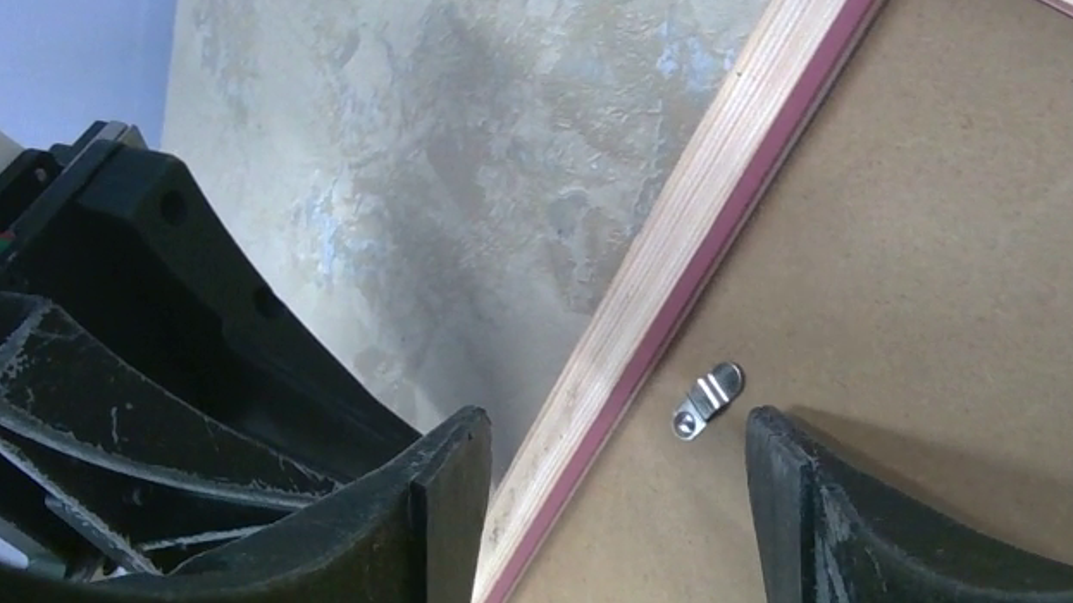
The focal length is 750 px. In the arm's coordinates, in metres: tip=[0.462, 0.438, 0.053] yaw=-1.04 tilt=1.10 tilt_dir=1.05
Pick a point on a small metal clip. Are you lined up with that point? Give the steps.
Small metal clip: at (722, 383)
Going straight down, the gripper lands at: (688, 411)
Offset right in the image ≈ 0.010 m
Offset up in the image ≈ 0.007 m
Image right, in the arm's axes = (cos(yaw), sin(yaw)) = (cos(-1.04), sin(-1.04)) = (0.506, -0.862)
Image up, in the arm's axes = (-sin(yaw), cos(yaw)) = (0.862, 0.506)
Move = offset right * image right + offset up * image up = 0.010 * (0.506, -0.862) + 0.007 * (0.862, 0.506) = (0.011, -0.005) m
Goal = tip + move = (0.462, 0.438) + (0.011, -0.005) = (0.473, 0.433) m
Length of the move = sqrt(0.011^2 + (-0.005)^2) = 0.012 m
Lined up (within 0.02 m)? 0.012 < 0.02, so yes
